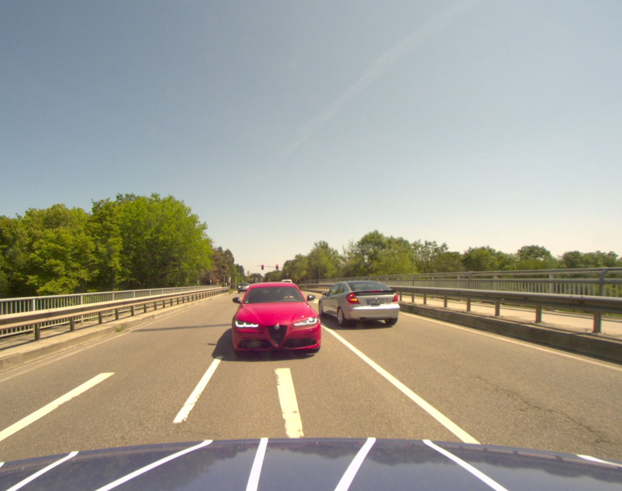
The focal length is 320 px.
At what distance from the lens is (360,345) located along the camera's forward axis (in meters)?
7.53

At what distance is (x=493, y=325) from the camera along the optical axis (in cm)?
879

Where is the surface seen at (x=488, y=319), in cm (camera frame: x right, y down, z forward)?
(508, 221, 995)

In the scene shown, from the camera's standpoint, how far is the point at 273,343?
20.1 feet

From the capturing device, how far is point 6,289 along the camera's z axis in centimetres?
2752

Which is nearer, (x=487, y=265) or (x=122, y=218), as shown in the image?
(x=122, y=218)

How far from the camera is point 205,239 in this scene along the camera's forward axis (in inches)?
1903

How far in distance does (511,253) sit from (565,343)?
65.6 meters

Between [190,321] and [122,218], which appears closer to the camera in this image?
[190,321]

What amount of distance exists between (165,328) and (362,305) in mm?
6993

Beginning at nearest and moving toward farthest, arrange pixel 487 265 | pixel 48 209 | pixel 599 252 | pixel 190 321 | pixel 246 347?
pixel 246 347, pixel 190 321, pixel 48 209, pixel 487 265, pixel 599 252

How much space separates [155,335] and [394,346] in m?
7.04

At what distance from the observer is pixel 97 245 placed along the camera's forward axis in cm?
3479

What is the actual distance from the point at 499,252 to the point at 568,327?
6165cm

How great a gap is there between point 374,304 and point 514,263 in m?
65.9

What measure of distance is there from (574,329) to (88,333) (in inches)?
496

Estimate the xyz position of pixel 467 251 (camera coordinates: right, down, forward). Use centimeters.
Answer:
(2898, 165, 6581)

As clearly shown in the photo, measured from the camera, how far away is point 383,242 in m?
51.7

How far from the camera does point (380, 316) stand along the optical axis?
8.10m

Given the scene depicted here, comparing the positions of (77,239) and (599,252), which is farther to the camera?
(599,252)

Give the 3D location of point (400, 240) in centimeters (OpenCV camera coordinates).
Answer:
(1358, -55, 5335)

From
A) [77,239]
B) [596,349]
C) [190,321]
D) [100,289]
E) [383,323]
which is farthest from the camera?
[100,289]

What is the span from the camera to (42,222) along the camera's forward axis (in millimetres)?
32047
